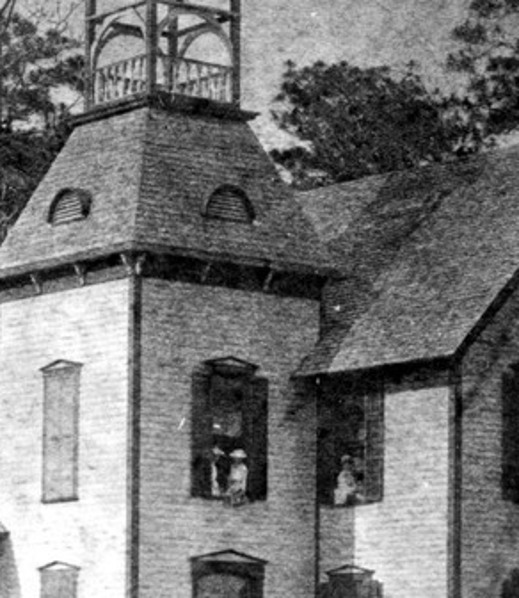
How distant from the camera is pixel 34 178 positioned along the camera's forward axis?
44113 mm

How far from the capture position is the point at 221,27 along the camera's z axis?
3278 centimetres

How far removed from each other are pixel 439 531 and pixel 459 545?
0.31 meters

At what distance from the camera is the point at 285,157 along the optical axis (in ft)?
154

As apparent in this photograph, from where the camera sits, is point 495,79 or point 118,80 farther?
point 495,79

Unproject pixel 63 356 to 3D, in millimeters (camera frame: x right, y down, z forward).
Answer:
(-2766, 810, 30968)

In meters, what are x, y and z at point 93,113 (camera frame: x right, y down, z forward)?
(-2.46, -2.75, 32.78)

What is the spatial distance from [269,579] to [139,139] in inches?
257

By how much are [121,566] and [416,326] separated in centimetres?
516

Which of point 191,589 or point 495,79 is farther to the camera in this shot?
point 495,79

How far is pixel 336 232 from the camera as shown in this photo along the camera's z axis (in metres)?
33.9

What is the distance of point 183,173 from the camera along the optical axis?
31.4m

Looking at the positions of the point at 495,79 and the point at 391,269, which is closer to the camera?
the point at 391,269

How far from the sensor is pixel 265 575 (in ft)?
99.2

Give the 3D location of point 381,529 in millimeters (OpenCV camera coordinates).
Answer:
(1651, 3115, 29786)

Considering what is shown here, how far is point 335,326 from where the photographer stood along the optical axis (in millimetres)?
31387

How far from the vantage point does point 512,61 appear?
4351 centimetres

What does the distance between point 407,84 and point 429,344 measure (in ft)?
53.6

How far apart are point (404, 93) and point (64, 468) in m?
16.5

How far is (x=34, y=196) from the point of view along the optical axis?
33.0 m

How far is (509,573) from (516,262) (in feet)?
13.7
